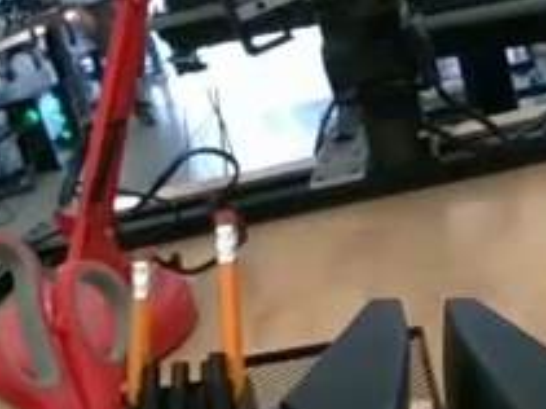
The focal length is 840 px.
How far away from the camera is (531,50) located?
3.739ft

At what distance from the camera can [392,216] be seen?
69.3 centimetres

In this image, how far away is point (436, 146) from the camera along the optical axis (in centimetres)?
74.3

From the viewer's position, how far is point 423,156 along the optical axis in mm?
739

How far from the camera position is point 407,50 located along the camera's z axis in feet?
2.262

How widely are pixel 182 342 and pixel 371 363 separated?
0.510 metres

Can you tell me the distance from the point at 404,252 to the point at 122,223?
11.86 inches

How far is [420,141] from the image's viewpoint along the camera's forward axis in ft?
2.418

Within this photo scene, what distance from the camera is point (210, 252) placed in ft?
2.386

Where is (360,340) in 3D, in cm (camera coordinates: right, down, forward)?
(1.0, 1.5, 9.1)

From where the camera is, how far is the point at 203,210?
2.551ft

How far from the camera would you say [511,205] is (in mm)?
645

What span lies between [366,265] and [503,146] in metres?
0.190

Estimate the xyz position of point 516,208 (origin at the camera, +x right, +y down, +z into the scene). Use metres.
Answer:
(0.189, 0.003, 0.636)

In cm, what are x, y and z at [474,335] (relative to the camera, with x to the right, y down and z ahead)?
(2.2, 1.4, 9.1)
